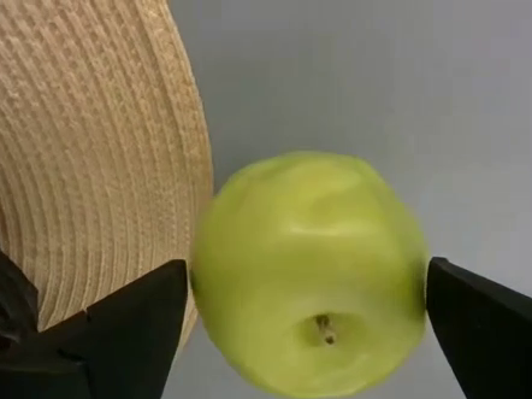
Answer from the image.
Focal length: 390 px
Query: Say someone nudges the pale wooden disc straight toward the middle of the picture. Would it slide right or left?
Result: right
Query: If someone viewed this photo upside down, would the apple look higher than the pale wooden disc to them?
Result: yes
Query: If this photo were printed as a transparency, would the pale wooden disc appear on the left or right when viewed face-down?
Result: right
